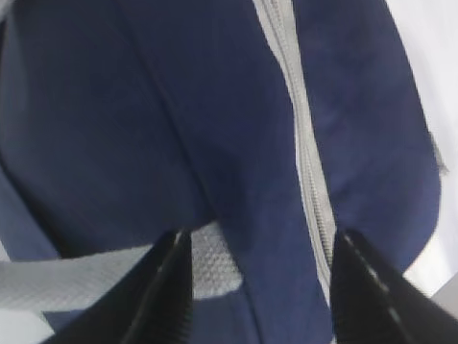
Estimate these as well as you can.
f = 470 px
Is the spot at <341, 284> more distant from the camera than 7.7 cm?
Yes
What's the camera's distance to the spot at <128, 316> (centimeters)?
Around 8.2 cm
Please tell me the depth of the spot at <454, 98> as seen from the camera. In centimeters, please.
Around 55.6 cm
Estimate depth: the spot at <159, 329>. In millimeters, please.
Around 90 mm
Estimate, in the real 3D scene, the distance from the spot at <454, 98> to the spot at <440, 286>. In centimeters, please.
Around 22.0 cm
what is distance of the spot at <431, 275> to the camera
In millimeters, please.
Around 512 mm
